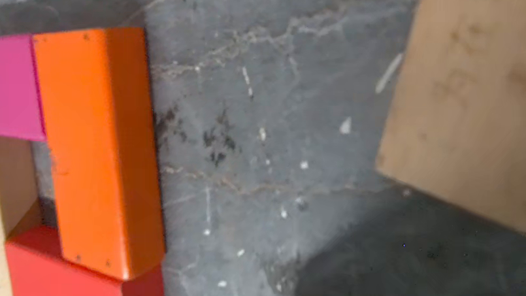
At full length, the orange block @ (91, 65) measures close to 2.4 inches.
